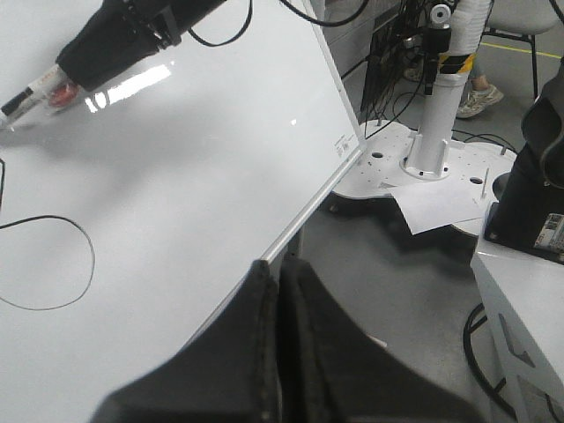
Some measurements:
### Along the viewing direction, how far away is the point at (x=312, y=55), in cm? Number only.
72

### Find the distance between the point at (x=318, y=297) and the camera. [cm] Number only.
10

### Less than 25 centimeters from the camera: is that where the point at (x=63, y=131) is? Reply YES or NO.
NO.

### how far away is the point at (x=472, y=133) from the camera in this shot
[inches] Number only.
100

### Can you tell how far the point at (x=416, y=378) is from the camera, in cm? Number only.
7

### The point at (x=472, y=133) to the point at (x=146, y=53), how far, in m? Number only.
2.51

